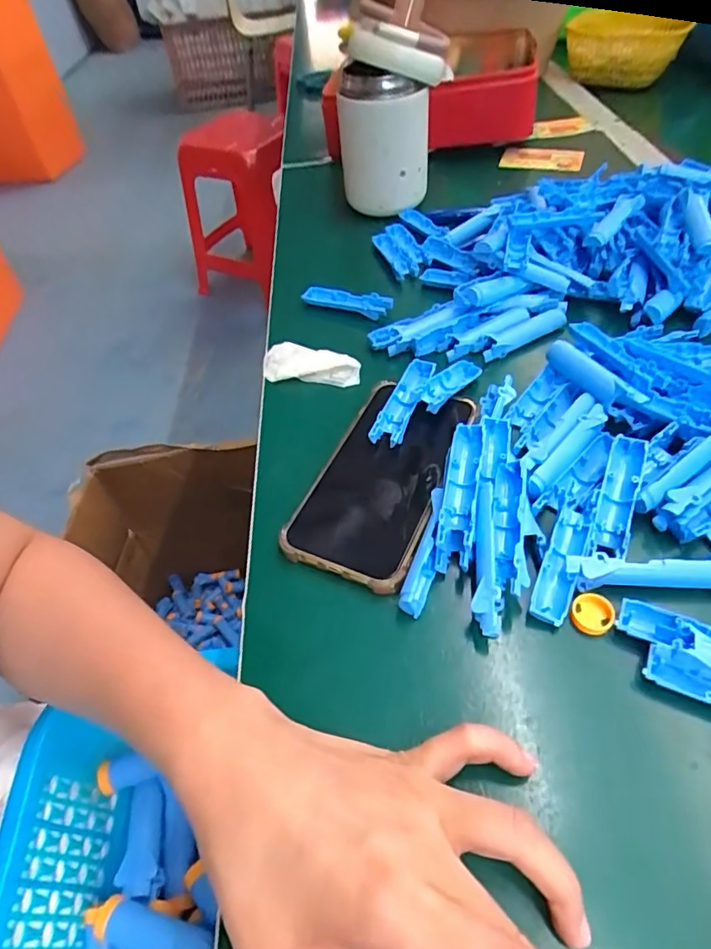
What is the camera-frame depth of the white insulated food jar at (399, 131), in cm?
51.6
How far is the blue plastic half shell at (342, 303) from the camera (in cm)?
45.6
